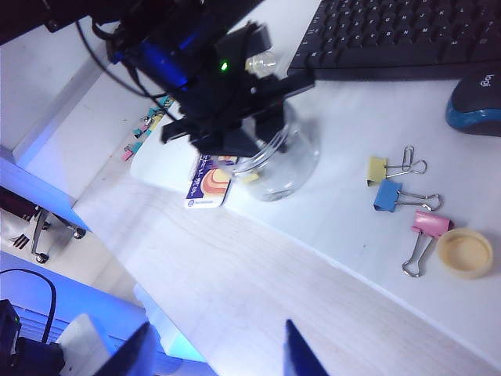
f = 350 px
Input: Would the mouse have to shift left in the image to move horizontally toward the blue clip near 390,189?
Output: yes
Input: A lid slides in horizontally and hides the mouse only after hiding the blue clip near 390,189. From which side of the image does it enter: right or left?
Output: left
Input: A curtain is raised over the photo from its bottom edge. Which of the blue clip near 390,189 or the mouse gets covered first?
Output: the blue clip
